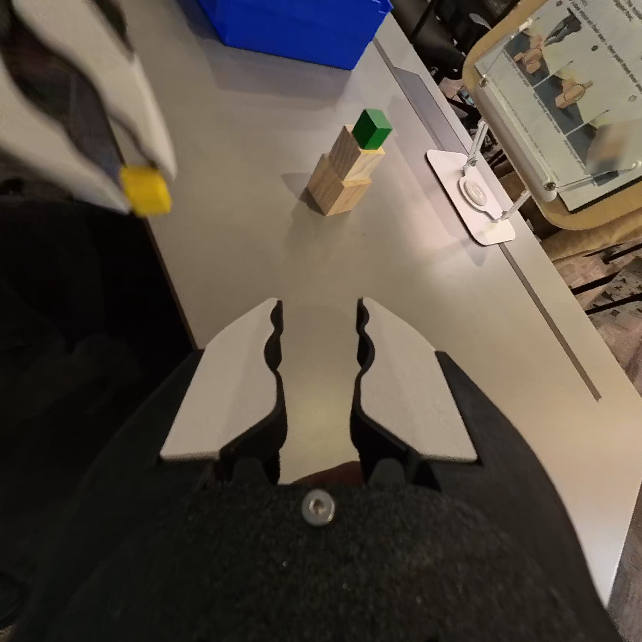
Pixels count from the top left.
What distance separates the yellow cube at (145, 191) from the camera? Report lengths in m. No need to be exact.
Approx. 0.16 m.
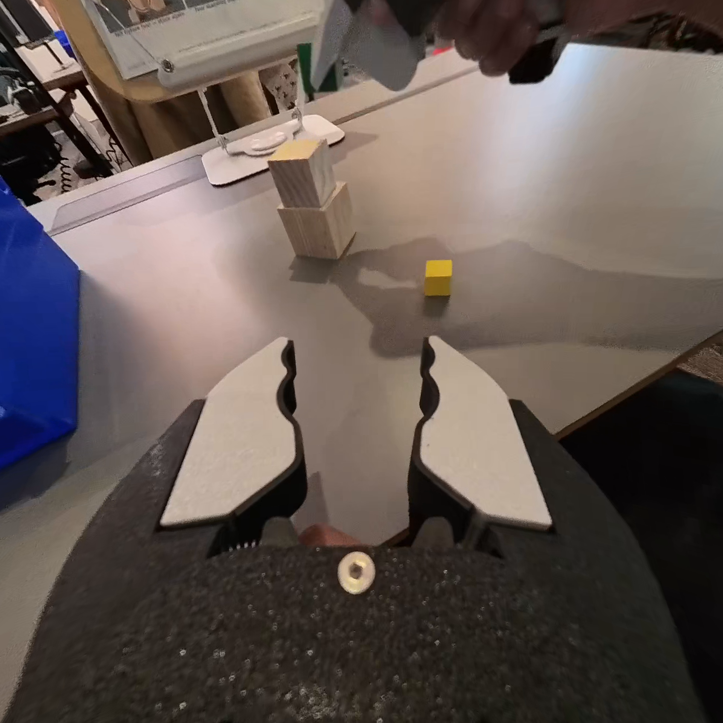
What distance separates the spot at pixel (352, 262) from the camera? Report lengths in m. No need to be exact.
Approx. 0.29 m.
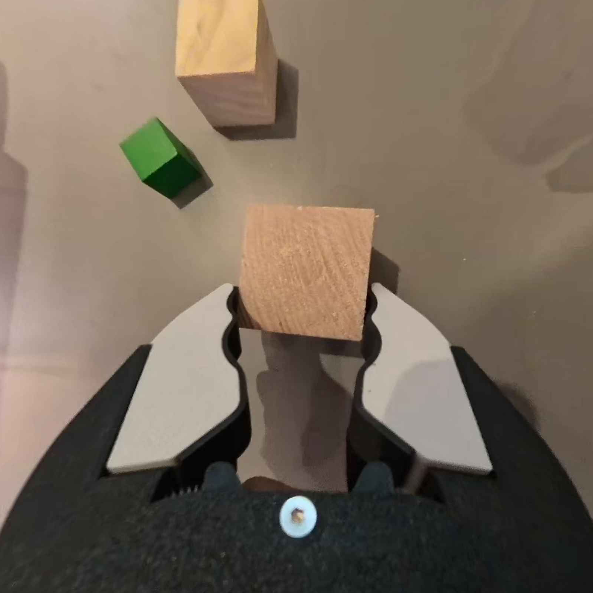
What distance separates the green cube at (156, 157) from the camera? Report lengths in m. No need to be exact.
Approx. 0.16 m.
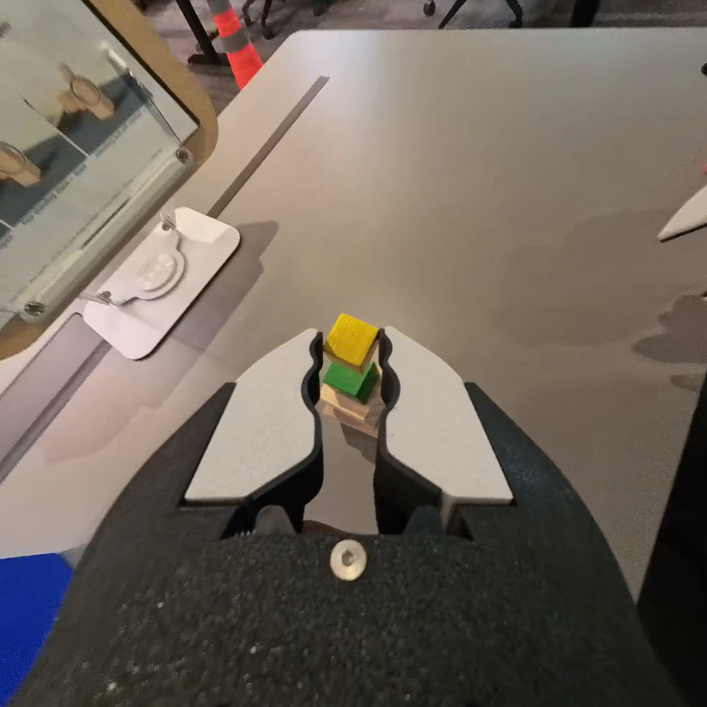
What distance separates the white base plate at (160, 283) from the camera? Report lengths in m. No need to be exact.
Approx. 0.41 m.
